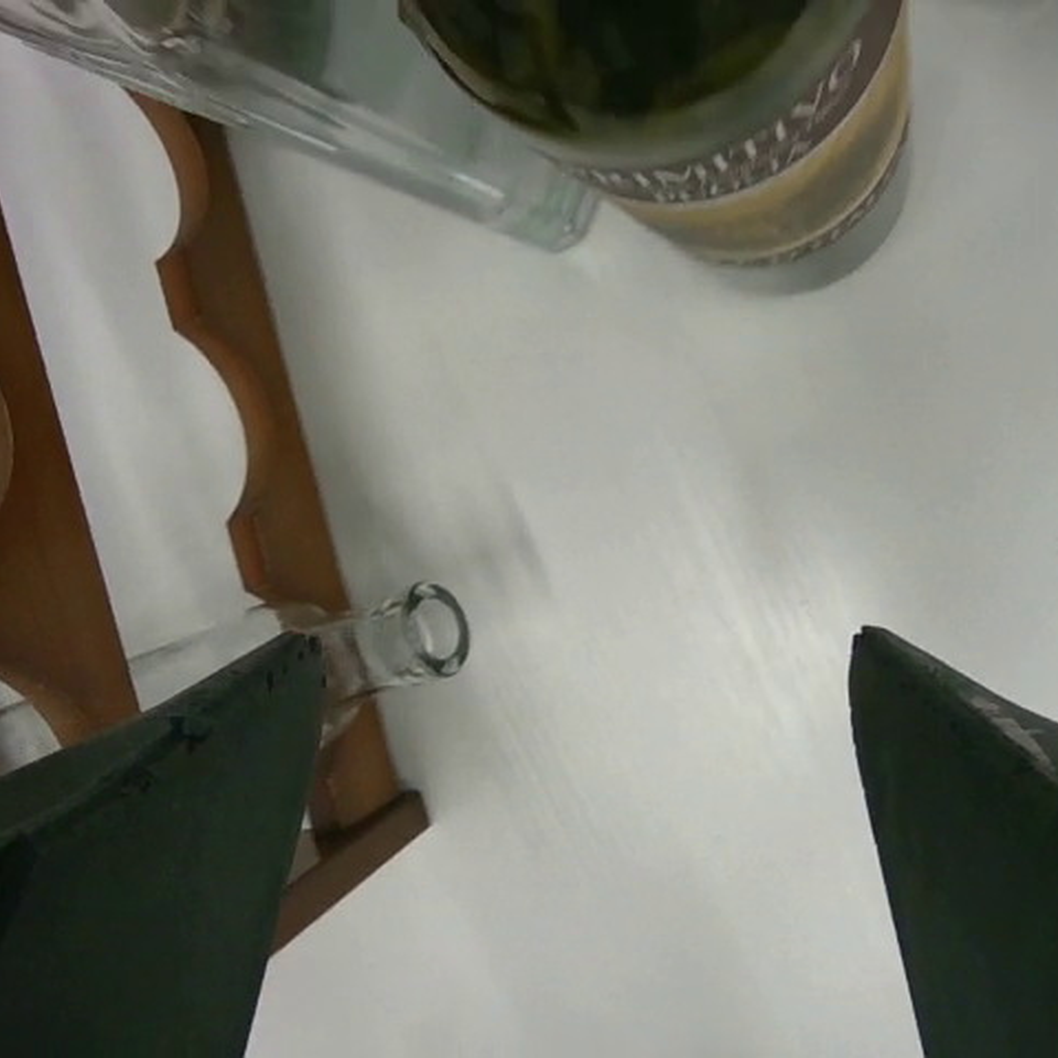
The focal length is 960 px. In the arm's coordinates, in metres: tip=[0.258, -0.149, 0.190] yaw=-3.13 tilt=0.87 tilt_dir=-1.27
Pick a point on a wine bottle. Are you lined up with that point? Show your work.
Wine bottle: at (719, 109)
Going straight down, the gripper lands at: (757, 557)
Offset right in the image ≈ 0.022 m (measured in the arm's xy plane; from this camera angle, the point appears left of the landing spot)
Offset up in the image ≈ 0.079 m
Image right, in the arm's axes = (cos(yaw), sin(yaw)) = (cos(-3.13), sin(-3.13)) = (-1.000, -0.012)
Image up, in the arm's axes = (-sin(yaw), cos(yaw)) = (0.012, -1.000)
Move = offset right × image right + offset up × image up = 0.022 × (-1.000, -0.012) + 0.079 × (0.012, -1.000) = (-0.021, -0.079) m
New position = tip + move = (0.258, -0.149) + (-0.021, -0.079) = (0.237, -0.228) m
Distance to move = √((-0.021)² + (-0.079)²) = 0.082 m
Lined up (within 0.02 m)? 0.082 ≥ 0.02, so no
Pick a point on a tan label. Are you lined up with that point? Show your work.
Tan label: at (757, 203)
Going straight down, the gripper lands at: (757, 557)
Offset right in the image ≈ 0.021 m
Offset up in the image ≈ 0.077 m
Image right, in the arm's axes = (cos(yaw), sin(yaw)) = (cos(-3.13), sin(-3.13)) = (-1.000, -0.012)
Image up, in the arm's axes = (-sin(yaw), cos(yaw)) = (0.012, -1.000)
Move = offset right × image right + offset up × image up = 0.021 × (-1.000, -0.012) + 0.077 × (0.012, -1.000) = (-0.020, -0.077) m
New position = tip + move = (0.258, -0.149) + (-0.020, -0.077) = (0.238, -0.226) m
Distance to move = √((-0.020)² + (-0.077)²) = 0.080 m
Lined up (within 0.02 m)? 0.080 ≥ 0.02, so no
